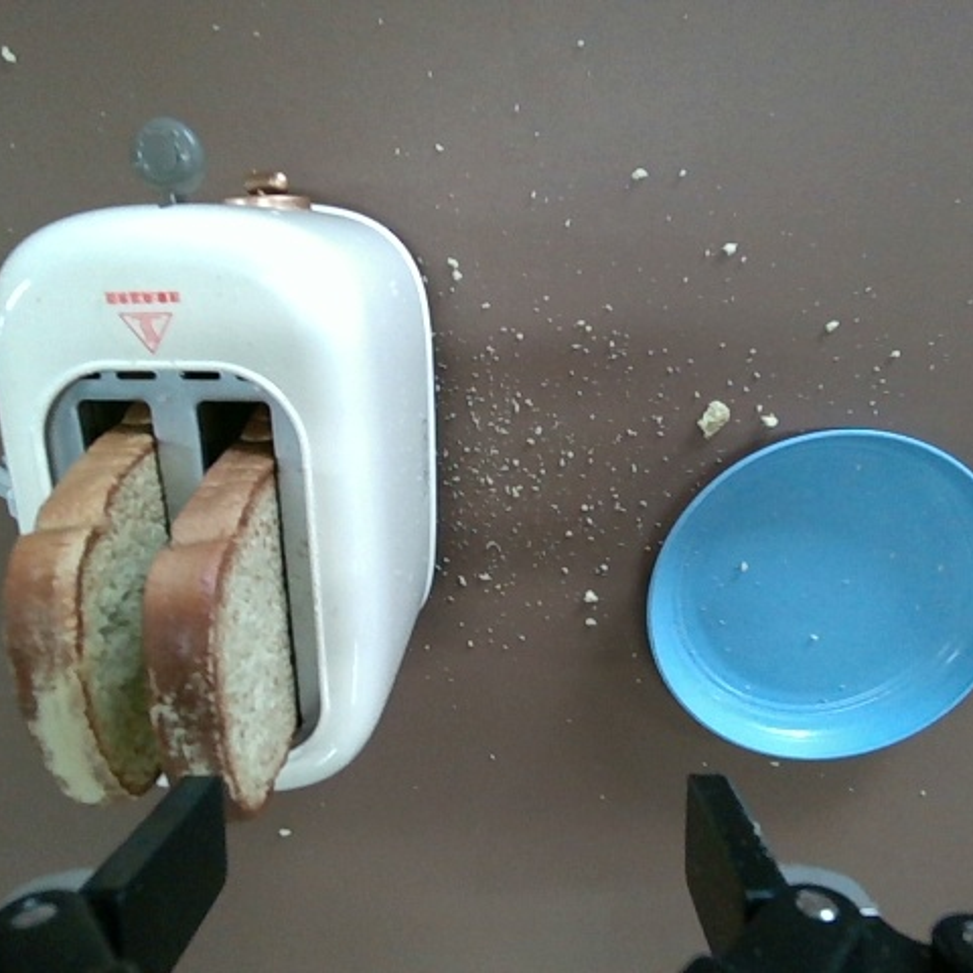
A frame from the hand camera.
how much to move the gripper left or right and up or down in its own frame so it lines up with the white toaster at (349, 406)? left by 43 millimeters, up by 83 millimeters
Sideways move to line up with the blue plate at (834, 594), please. right by 194 millimeters
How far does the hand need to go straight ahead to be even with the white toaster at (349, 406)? about 105 millimeters
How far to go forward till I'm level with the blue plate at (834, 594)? about 277 millimeters
